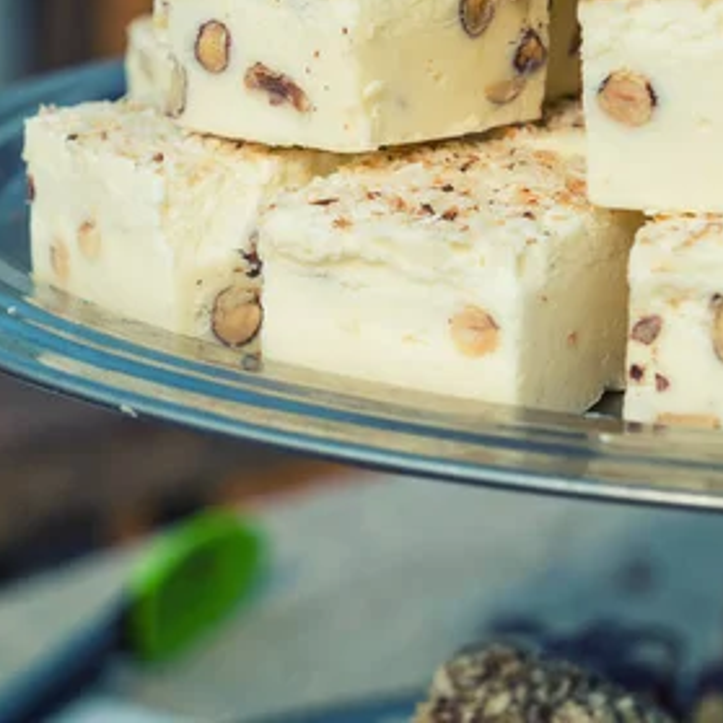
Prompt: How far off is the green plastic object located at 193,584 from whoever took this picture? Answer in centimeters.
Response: About 80.6 cm.

